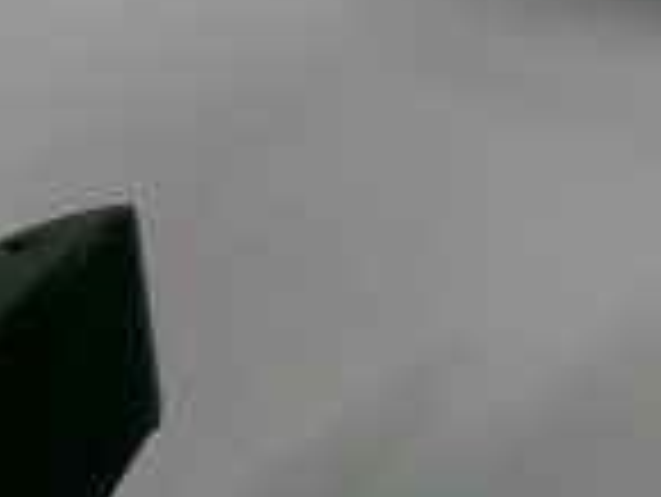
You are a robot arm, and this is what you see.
Between the spot at pixel (421,444) and the spot at pixel (380,444), how far is it in centimeters?
Answer:
0.5 cm
how far apart the spot at pixel (549,161) and the spot at pixel (234,212)
I need it in centimeters.
Answer:
4.9 cm
From the viewpoint of this shot, is the spot at pixel (303,380) under 5.8 cm away? Reply YES or NO.
Answer:
NO
Compute the depth of the spot at pixel (234,212) in camera coordinates. I need it in centimeters.
Answer:
15.3 cm
How far off is the spot at pixel (380,444) from whoever took this picture in centimeters?
Answer:
13.4 cm
How far is the spot at pixel (335,52) from where the picture was taken in centimeters?
Answer:
16.6 cm
Range to the spot at pixel (307,239) in centimeters?
Answer:
14.9 cm
what's the real distance the spot at pixel (335,52) to the spot at pixel (303,380)
I need it in centimeters.
Answer:
5.8 cm
